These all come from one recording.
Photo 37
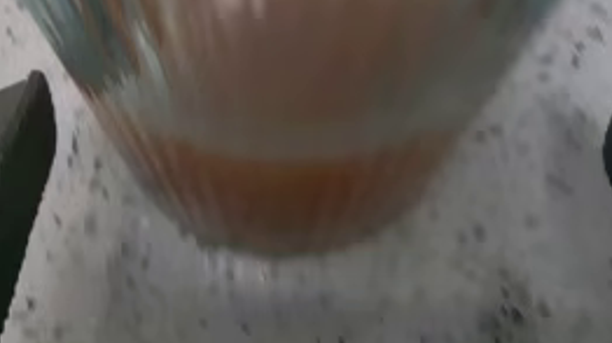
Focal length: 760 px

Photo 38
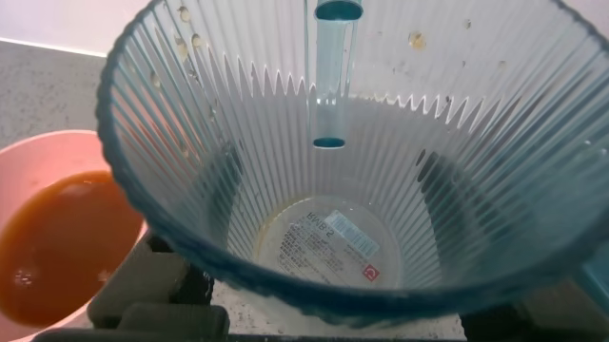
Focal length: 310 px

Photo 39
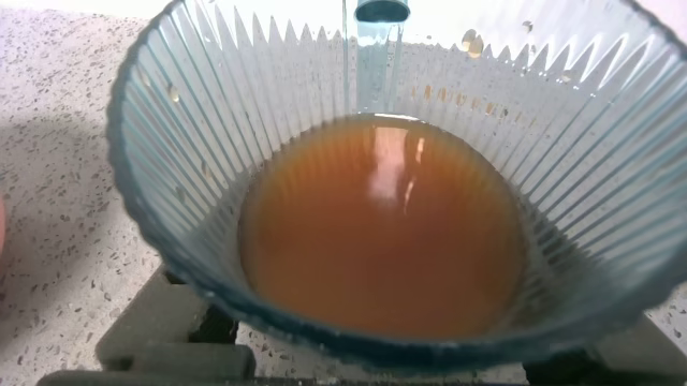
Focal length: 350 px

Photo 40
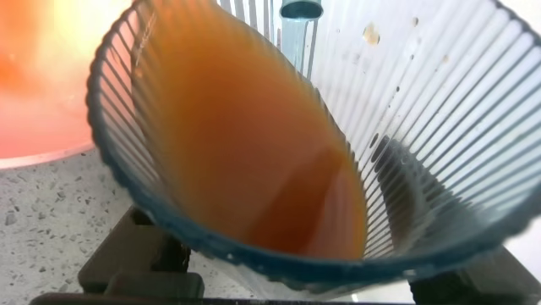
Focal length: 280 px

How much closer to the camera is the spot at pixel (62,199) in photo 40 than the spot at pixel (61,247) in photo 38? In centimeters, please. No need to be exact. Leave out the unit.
9
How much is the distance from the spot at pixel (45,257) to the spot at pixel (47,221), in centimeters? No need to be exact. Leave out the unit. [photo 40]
2
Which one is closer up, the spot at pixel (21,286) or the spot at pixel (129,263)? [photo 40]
spot at pixel (129,263)
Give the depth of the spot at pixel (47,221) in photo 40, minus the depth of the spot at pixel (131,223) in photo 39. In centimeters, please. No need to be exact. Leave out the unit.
-2
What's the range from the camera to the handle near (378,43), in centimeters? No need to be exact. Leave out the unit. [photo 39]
13
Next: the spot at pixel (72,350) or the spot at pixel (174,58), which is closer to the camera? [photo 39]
spot at pixel (174,58)
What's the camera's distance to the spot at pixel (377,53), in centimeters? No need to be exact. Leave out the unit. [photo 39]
13
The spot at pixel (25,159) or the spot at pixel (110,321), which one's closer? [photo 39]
spot at pixel (110,321)
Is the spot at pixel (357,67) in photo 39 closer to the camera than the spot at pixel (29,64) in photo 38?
yes
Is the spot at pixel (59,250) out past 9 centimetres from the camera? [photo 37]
yes
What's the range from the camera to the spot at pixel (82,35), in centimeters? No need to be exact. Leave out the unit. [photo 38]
35
